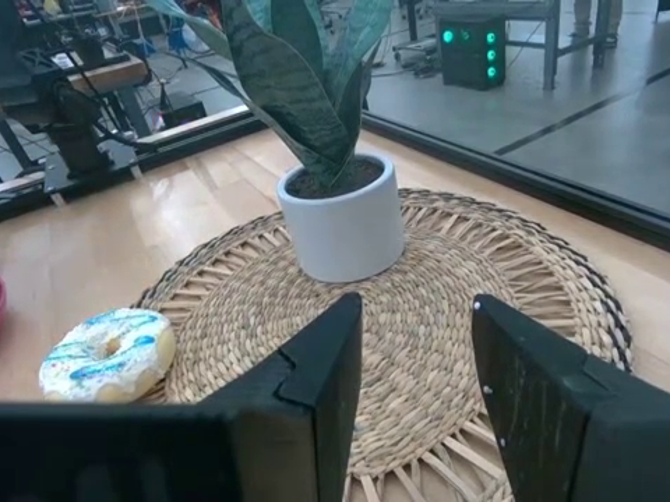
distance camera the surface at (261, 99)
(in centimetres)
28.8 cm.

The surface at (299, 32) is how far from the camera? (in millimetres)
285 mm.

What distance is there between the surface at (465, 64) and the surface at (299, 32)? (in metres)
2.925 m.

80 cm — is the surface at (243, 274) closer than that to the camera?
Yes.

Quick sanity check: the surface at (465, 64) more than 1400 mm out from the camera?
Yes.

